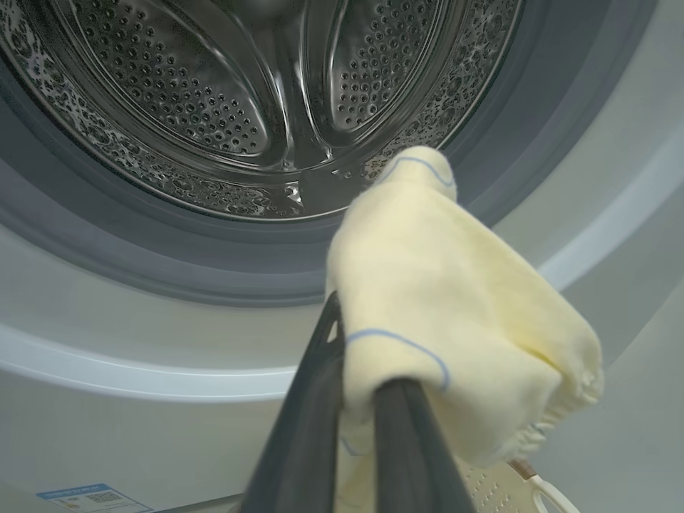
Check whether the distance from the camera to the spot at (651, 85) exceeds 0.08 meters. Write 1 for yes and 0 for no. 1
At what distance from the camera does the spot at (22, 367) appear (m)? roughly 0.214 meters
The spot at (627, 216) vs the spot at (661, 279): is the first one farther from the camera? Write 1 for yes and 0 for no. 0
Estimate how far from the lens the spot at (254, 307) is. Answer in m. roughly 0.235 meters
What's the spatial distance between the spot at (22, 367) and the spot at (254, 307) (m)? roughly 0.142 meters
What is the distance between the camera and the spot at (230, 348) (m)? roughly 0.258 meters
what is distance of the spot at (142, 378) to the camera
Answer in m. roughly 0.245 meters
